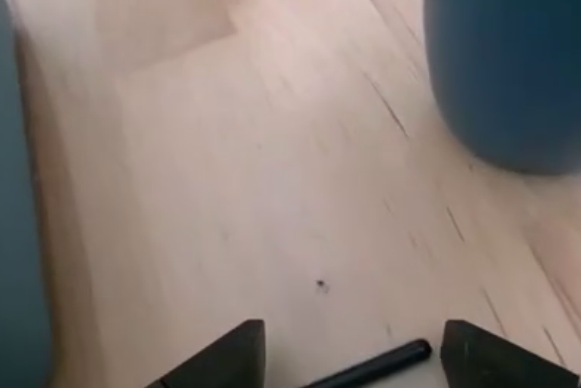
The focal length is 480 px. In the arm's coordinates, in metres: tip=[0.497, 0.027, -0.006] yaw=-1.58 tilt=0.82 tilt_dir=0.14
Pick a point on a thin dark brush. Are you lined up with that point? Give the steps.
Thin dark brush: pixel (348, 379)
Where the gripper would land if lowered vertically: (359, 345)
Offset right in the image: about -0.003 m
Offset up in the image: about -0.008 m
Image right, in the arm's axes = (cos(yaw), sin(yaw)) = (cos(-1.58), sin(-1.58)) = (-0.009, -1.000)
Image up, in the arm's axes = (-sin(yaw), cos(yaw)) = (1.000, -0.009)
Move = offset right * image right + offset up * image up = -0.003 * (-0.009, -1.000) + (-0.008) * (1.000, -0.009) = (-0.008, 0.003) m
Target = tip + move = (0.497, 0.027) + (-0.008, 0.003) = (0.489, 0.030) m
Length of the move = sqrt((-0.008)^2 + 0.003^2) = 0.009 m
Lined up (within 0.02 m)? 0.009 < 0.02, so yes
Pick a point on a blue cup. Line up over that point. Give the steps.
Blue cup: pixel (562, 67)
Where the gripper would land if lowered vertically: (359, 345)
Offset right in the image: about 0.043 m
Offset up in the image: about 0.040 m
Image right, in the arm's axes = (cos(yaw), sin(yaw)) = (cos(-1.58), sin(-1.58)) = (-0.009, -1.000)
Image up, in the arm's axes = (-sin(yaw), cos(yaw)) = (1.000, -0.009)
Move = offset right * image right + offset up * image up = 0.043 * (-0.009, -1.000) + 0.040 * (1.000, -0.009) = (0.040, -0.043) m
Target = tip + move = (0.497, 0.027) + (0.040, -0.043) = (0.537, -0.016) m
Length of the move = sqrt(0.040^2 + (-0.043)^2) = 0.059 m
Lined up before the move (within 0.02 m)? 0.059 >= 0.02, so no
